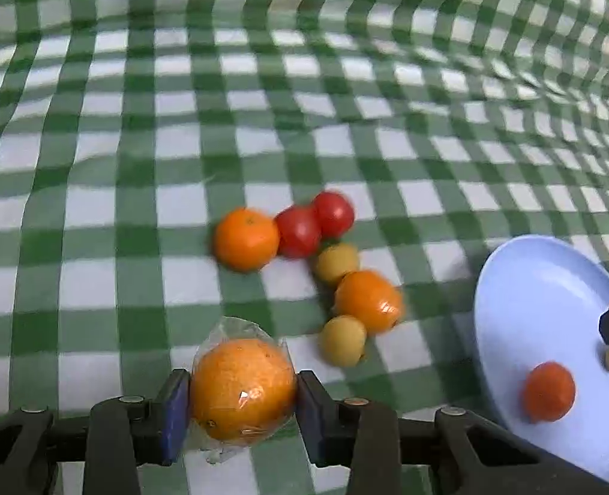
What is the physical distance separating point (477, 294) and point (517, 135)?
279 millimetres

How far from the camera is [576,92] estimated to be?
0.60 meters

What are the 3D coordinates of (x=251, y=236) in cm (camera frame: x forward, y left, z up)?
(26.3, 3.1, 0.7)

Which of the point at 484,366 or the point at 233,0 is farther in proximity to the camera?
the point at 233,0

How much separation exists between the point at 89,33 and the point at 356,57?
286mm

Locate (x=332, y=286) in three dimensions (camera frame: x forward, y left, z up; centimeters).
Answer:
(28.4, -1.8, -2.5)

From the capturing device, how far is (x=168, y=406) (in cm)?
10.3

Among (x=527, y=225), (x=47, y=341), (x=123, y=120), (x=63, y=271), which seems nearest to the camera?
(x=47, y=341)

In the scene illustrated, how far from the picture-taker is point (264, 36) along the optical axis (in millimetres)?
445

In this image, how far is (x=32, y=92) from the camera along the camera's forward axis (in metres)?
0.33

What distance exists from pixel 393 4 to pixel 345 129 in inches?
9.31

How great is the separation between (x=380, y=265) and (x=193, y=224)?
0.425 feet

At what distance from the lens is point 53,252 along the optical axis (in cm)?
24.2

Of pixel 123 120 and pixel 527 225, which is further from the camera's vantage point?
pixel 527 225

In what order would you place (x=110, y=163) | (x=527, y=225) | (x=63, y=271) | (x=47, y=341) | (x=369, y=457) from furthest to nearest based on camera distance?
(x=527, y=225)
(x=110, y=163)
(x=63, y=271)
(x=47, y=341)
(x=369, y=457)

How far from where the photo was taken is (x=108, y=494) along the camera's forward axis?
5.8cm

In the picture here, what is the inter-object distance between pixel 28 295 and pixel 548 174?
48.4 cm

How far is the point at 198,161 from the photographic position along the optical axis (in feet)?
1.04

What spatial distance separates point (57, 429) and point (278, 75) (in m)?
0.39

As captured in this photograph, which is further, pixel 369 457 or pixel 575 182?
pixel 575 182

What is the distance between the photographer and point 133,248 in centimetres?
26.1

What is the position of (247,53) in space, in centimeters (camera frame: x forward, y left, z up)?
(41.9, 5.3, 19.6)

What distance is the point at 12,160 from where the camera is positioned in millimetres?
273
